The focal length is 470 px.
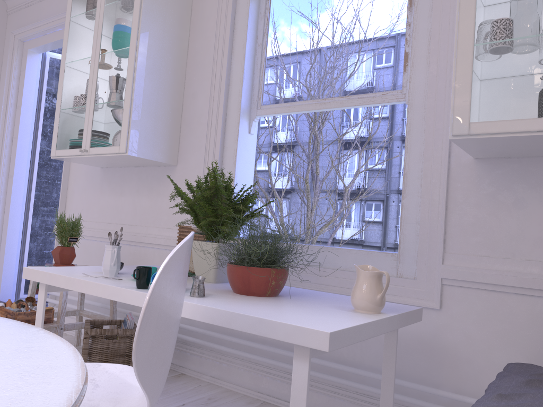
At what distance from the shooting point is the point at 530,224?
1.84 metres

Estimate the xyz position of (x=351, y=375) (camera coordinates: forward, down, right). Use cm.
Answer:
(220, 81, 38)

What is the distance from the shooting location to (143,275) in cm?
166

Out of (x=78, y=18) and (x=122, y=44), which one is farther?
(x=78, y=18)

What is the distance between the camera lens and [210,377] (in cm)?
262

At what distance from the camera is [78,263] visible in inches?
140

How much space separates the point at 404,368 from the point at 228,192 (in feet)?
3.59

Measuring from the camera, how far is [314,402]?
2277mm

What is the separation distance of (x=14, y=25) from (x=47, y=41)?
0.62 meters

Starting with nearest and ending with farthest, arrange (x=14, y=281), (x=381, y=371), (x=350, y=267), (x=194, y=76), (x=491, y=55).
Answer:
(x=491, y=55) < (x=381, y=371) < (x=350, y=267) < (x=194, y=76) < (x=14, y=281)

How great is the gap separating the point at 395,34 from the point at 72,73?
6.81ft

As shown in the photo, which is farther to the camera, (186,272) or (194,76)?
(194,76)

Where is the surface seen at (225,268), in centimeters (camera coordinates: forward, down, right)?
(204, 28, -20)

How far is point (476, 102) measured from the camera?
162cm

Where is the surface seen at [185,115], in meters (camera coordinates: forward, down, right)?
(3.03, -0.57, -0.56)

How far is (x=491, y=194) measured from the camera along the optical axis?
1.93 meters

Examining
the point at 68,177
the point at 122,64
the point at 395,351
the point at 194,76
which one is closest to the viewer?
the point at 395,351

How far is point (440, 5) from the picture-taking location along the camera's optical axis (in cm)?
213

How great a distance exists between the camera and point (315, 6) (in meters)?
2.71

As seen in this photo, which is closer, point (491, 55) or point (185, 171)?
point (491, 55)

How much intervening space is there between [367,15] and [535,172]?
3.99ft

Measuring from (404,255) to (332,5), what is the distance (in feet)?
4.79

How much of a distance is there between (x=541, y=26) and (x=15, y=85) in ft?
14.5
